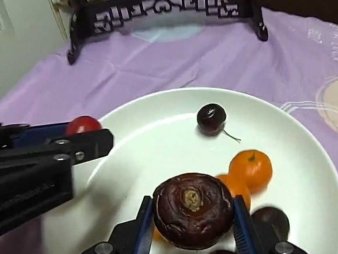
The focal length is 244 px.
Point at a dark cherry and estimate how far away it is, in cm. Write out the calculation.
Pixel: (211, 118)
Edges: (196, 120), (225, 120)
Size in the image = 225 - 196 = 29 px
Physical size: about 2.9 cm
Depth = focal length * physical size / size in the image = 244 * 2.9 / 29 = 24.4 cm
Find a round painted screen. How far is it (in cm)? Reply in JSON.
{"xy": [159, 1], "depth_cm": 41.6}
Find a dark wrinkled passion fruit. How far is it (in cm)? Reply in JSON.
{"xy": [193, 210], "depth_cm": 10.7}
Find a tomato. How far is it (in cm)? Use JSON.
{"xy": [85, 124], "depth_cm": 15.3}
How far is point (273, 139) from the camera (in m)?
0.236
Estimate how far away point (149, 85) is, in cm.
33.8
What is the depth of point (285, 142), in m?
0.228
